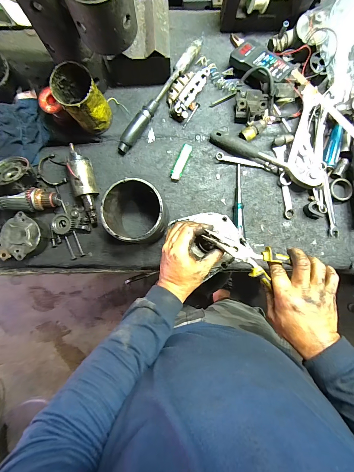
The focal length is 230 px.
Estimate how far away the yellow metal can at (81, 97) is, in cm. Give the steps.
Edge pixels: (59, 64), (102, 132)
Physical span ≈ 15.9 cm
Span in the image = √((102 − 59)² + (132 − 64)²) = 80 px
Distance from the camera = focal length × physical span / span in the image = 230 × 15.9 / 80 = 45.7 cm
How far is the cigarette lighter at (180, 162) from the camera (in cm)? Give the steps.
Edge pixels: (188, 144), (173, 181)
Physical span ≈ 8.6 cm
Span in the image = √((188 − 173)² + (181 − 144)²) = 40 px
Distance from the camera = focal length × physical span / span in the image = 230 × 8.6 / 40 = 49.5 cm
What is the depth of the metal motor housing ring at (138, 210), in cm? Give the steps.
Edge pixels: (100, 211), (168, 211)
Physical span ≈ 13.1 cm
Span in the image = 168 − 100 = 68 px
Distance from the camera = focal length × physical span / span in the image = 230 × 13.1 / 68 = 44.3 cm
